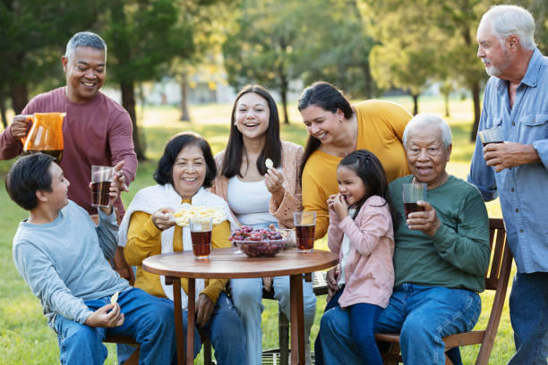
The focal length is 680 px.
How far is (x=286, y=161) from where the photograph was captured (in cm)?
462

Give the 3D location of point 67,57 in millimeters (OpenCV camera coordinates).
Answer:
(-1366, -827, 4484)

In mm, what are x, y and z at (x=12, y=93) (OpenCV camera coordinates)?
(-6518, -2225, 16922)

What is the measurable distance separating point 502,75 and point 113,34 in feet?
41.4

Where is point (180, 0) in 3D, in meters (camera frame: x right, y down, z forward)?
(-2.50, -4.88, 18.14)

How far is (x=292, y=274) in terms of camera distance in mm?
3311

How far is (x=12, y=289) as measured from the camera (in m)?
7.35

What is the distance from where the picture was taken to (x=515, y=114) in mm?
3607

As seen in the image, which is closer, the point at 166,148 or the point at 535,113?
the point at 535,113

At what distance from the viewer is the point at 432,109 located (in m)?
42.2

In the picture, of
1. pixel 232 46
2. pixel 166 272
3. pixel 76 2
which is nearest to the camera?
pixel 166 272

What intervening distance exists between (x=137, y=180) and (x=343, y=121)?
1248cm

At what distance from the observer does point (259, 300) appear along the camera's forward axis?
3963mm

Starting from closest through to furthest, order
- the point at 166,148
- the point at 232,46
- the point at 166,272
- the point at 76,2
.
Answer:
the point at 166,272 < the point at 166,148 < the point at 76,2 < the point at 232,46

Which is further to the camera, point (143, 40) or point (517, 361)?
point (143, 40)

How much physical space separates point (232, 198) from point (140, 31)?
11.8 metres

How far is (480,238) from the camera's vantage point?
3.63 m

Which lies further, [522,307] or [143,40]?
[143,40]

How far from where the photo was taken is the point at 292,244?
13.2ft

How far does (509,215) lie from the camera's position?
3.65 m

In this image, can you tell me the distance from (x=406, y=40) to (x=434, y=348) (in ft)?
59.3

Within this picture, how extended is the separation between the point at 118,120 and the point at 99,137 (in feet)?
0.56

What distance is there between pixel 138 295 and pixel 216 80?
105 feet
